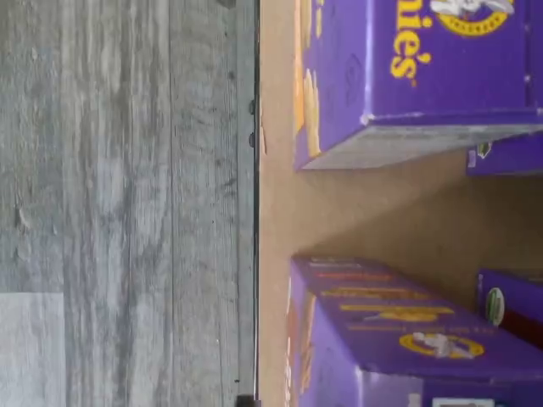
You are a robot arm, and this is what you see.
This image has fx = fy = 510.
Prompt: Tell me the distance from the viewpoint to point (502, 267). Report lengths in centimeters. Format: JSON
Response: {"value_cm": 30.4}

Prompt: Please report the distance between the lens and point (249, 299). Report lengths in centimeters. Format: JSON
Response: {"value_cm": 37.3}

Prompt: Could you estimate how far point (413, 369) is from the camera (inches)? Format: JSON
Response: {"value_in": 4.1}

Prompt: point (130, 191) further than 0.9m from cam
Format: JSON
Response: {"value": false}

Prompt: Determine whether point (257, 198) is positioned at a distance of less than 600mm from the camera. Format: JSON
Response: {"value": true}

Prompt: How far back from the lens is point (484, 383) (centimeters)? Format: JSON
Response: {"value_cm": 10.4}

